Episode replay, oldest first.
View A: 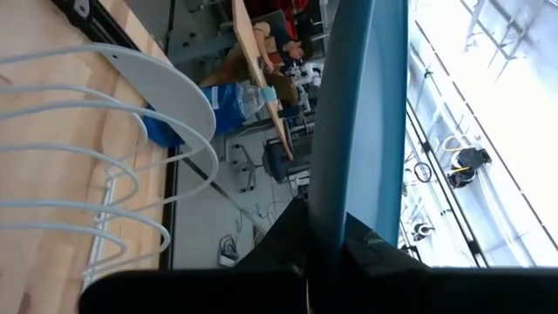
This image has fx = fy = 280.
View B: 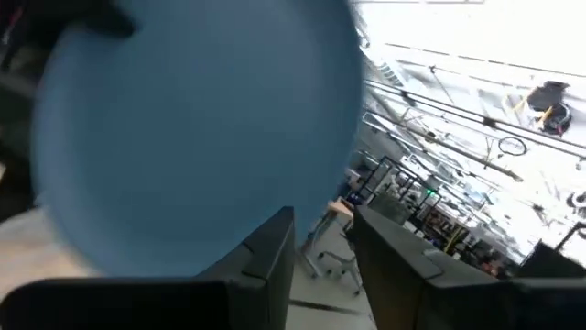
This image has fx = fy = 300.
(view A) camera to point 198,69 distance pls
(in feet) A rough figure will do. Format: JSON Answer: {"result_ft": 10}
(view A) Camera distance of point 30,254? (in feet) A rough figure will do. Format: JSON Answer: {"result_ft": 1}
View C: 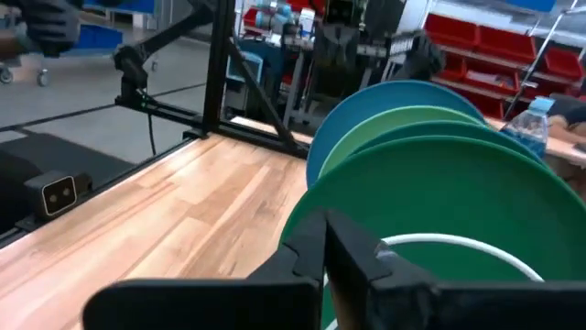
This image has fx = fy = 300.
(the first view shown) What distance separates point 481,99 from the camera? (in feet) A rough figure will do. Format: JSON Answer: {"result_ft": 12}
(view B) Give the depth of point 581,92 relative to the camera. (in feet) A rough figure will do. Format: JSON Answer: {"result_ft": 10}
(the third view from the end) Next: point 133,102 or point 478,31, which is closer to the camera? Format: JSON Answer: {"result": "point 133,102"}
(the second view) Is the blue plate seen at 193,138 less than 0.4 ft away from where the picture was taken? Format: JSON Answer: {"result": false}
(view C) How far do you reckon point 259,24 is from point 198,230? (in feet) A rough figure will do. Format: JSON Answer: {"result_ft": 8}
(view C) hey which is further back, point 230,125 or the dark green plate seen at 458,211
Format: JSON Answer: {"result": "point 230,125"}
